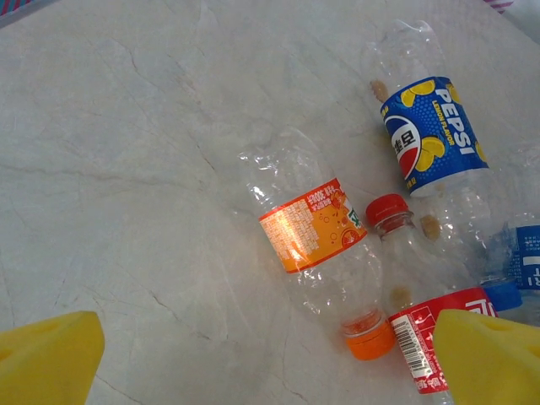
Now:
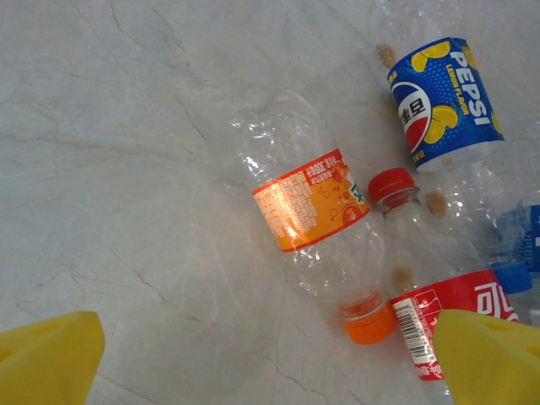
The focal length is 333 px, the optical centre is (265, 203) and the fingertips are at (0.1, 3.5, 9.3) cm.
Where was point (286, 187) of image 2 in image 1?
[290, 213]
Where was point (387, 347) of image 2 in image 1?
[387, 362]
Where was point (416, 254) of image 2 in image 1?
[411, 274]
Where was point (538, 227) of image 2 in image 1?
[525, 247]
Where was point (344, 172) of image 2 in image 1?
[342, 199]
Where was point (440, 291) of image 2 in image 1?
[434, 307]
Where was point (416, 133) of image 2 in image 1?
[408, 162]
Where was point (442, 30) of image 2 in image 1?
[428, 70]
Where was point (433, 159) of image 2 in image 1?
[424, 186]
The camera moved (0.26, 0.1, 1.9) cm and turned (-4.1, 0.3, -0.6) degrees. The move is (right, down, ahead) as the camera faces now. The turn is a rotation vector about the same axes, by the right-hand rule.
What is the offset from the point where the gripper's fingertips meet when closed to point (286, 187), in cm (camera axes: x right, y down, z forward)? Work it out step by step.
Same point in image 1: (290, 213)
Lens distortion: small
Corrected for the turn = (290, 213) rotated by (4.1, -0.3, 0.6) degrees = (288, 189)
Parallax in x = 288 - 286 = 2 px, too small to triangulate
Depth ~ 18.0 cm
Right of the camera = (x - centre x) * depth / focal length = (286 - 265) * 18.0 / 333 = 1.1 cm
Down from the camera = (y - centre y) * depth / focal length = (187 - 203) * 18.0 / 333 = -0.9 cm
Offset = (right, down, depth) - fingertips = (1.1, -0.9, 18.0) - (0.1, 3.5, 9.3) = (1.0, -4.4, 8.7) cm
Between the fingers? no
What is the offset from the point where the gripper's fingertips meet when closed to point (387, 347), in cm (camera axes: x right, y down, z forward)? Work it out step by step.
Same point in image 1: (387, 362)
Lens distortion: too large to triangulate
Depth ~ 21.9 cm
Right of the camera ~ 8.2 cm
Down from the camera ~ 9.6 cm
Offset = (right, down, depth) - fingertips = (8.2, 9.6, 21.9) - (0.1, 3.5, 9.3) = (8.1, 6.1, 12.6) cm
Between the fingers? no
